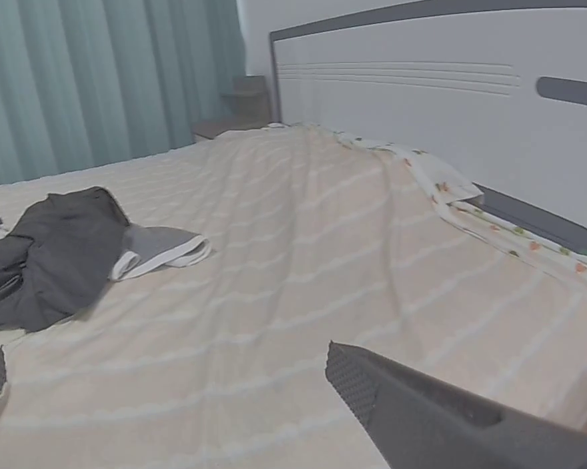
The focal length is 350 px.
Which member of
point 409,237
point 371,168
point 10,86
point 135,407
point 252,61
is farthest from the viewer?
point 252,61

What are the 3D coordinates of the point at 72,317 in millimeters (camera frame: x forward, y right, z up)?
(476, -340, -148)

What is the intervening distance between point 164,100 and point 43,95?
0.63m

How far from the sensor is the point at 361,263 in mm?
603

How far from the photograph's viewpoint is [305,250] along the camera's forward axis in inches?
24.86

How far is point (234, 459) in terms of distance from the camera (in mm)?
321

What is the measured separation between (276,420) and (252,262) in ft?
1.01

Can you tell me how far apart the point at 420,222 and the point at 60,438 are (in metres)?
0.66

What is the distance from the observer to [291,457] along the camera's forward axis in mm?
328

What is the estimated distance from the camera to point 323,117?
1.29m

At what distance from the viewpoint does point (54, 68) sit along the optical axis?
1.22 meters

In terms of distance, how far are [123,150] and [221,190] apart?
3.241 ft

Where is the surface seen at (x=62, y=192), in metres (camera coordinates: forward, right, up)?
(1.015, -0.794, 0.133)

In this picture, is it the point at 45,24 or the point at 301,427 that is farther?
the point at 45,24

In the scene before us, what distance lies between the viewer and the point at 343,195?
0.73 m

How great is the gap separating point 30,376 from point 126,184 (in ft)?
2.66

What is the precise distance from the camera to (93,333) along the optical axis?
45.4 cm

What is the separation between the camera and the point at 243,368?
0.43m

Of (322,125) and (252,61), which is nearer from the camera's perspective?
(322,125)

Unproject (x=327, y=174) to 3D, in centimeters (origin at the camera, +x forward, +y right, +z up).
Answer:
(78.1, 7.8, 12.9)

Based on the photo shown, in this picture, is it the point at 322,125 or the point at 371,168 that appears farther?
the point at 322,125

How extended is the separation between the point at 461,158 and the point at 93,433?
0.89 metres

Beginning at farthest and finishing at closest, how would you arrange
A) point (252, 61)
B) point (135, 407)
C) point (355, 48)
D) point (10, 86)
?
point (252, 61), point (10, 86), point (355, 48), point (135, 407)
